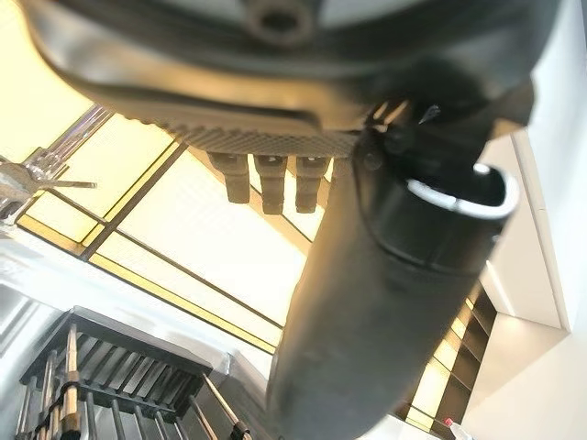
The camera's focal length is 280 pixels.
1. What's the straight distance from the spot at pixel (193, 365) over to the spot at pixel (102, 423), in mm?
137 mm.
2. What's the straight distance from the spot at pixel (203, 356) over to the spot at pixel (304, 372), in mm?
496 mm.
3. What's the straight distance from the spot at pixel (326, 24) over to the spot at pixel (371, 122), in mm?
20 mm.
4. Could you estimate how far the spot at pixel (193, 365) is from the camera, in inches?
18.2 in.
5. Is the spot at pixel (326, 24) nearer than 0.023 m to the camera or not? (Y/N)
N.
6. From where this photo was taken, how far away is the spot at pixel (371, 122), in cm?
5.3 cm.
